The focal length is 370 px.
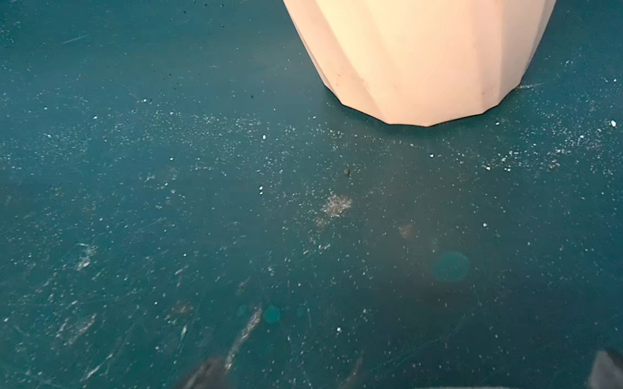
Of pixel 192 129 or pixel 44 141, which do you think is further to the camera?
pixel 44 141

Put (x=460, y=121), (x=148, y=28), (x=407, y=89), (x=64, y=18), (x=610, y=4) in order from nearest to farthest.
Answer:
(x=407, y=89) → (x=460, y=121) → (x=610, y=4) → (x=148, y=28) → (x=64, y=18)

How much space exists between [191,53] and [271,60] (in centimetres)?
6.9

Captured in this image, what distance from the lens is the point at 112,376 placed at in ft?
0.614

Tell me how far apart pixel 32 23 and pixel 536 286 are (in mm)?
464

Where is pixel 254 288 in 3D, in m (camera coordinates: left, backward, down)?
(0.024, -0.191, 0.041)

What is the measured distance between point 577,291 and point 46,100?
14.46 inches

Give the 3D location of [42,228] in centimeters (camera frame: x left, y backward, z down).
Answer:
(14.3, -24.7, 1.6)

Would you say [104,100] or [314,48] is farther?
[104,100]

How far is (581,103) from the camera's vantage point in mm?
199

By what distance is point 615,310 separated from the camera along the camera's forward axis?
13.8 cm

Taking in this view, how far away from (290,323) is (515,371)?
0.323 ft

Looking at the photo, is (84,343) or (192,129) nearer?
(84,343)

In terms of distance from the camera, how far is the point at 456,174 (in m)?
0.195

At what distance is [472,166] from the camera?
0.639ft

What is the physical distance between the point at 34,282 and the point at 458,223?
0.709 ft

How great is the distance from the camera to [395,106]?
0.202m

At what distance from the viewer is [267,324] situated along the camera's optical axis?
0.179 m

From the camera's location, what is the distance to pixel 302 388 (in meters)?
0.160

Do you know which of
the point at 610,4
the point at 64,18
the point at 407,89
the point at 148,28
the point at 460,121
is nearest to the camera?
the point at 407,89

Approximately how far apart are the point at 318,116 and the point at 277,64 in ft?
0.219

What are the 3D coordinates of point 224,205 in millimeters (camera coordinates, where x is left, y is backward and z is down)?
(45, -224, 5)

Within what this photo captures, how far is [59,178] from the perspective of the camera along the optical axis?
0.268 meters
